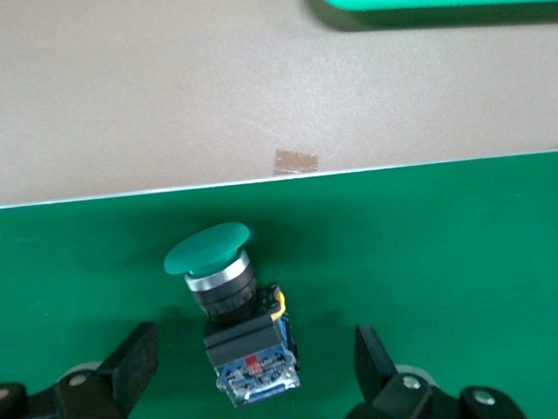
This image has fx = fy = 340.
Is the gripper lined up with the green tray at column 437, row 255 to within 50mm?
=> No
With depth held fixed, what translation aligns the gripper with the green-capped button at column 207, row 250? Reply in plain English.
=> Move the gripper 23mm left and 42mm up.
